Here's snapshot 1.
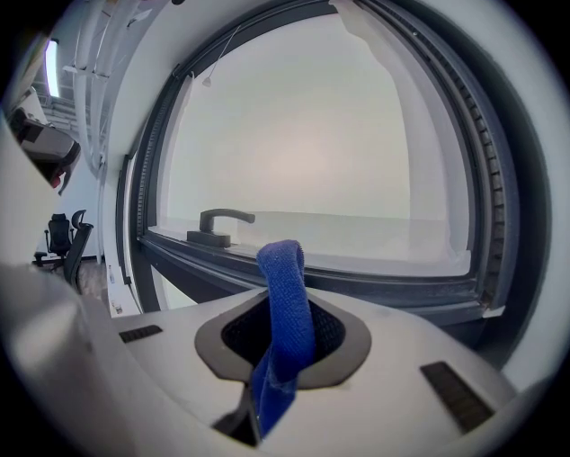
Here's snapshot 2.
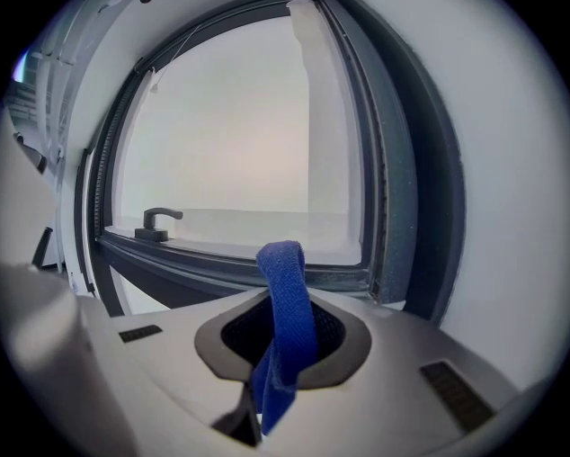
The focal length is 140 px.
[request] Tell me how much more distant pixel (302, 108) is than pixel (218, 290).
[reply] approximately 1.3 inches
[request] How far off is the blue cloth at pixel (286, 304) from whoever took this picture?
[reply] approximately 3.0 inches
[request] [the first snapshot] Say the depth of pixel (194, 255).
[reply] approximately 8.0 inches
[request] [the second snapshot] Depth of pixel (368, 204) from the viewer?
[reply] approximately 4.8 inches
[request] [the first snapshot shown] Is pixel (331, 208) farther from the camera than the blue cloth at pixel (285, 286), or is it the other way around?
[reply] pixel (331, 208)
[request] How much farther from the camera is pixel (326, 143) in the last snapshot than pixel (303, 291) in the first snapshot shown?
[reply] 3.0 inches
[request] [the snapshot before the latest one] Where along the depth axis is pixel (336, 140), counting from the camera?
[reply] approximately 6.1 inches
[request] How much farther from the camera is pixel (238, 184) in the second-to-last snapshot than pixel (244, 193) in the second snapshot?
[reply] 1.5 inches
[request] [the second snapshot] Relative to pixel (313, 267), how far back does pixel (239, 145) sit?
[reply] approximately 2.0 inches
